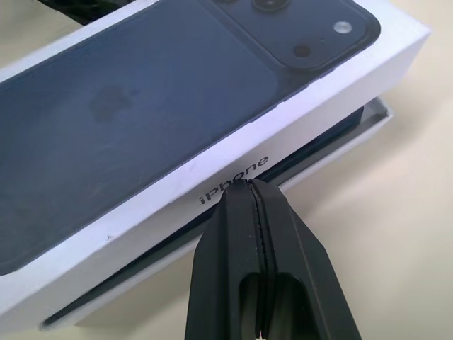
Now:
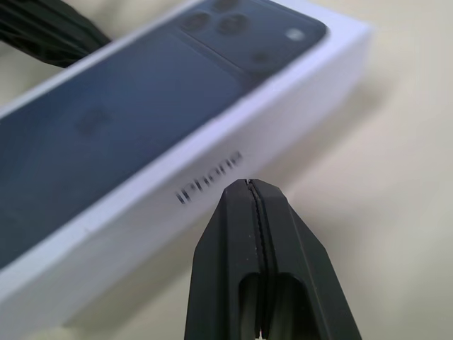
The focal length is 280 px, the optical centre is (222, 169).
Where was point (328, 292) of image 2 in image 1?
on the gripper
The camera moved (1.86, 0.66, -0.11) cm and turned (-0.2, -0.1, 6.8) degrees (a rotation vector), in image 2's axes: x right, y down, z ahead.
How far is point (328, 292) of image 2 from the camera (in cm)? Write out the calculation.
Match in image 1: it moves with the camera, so can't triangulate
Depth: about 5.6 cm
